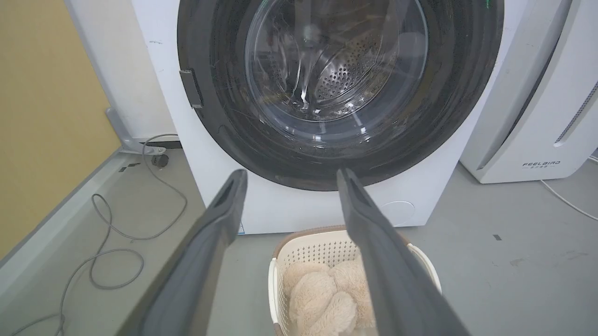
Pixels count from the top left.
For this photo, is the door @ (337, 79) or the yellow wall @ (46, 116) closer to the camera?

the door

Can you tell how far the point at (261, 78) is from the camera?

41.8 centimeters

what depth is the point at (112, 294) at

57.1 centimeters

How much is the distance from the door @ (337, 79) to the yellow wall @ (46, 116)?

90.5 centimeters

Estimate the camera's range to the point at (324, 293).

43.9 centimeters

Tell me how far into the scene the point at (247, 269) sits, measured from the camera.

61.3 centimeters

